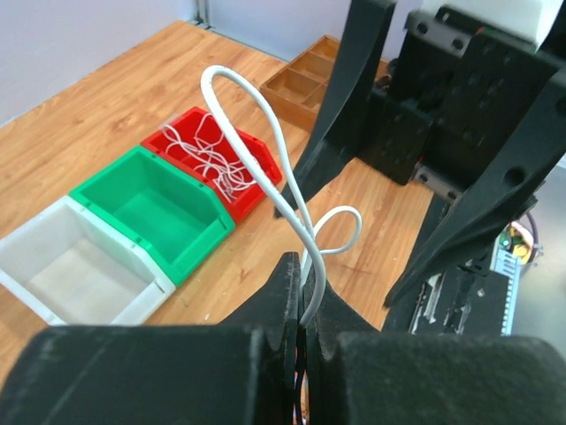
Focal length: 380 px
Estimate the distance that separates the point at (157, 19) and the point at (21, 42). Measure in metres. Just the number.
0.322
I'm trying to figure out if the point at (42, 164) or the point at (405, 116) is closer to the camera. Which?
point at (405, 116)
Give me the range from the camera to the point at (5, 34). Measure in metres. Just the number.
0.614
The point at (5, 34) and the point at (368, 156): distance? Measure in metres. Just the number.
0.658
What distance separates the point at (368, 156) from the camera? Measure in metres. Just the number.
0.240
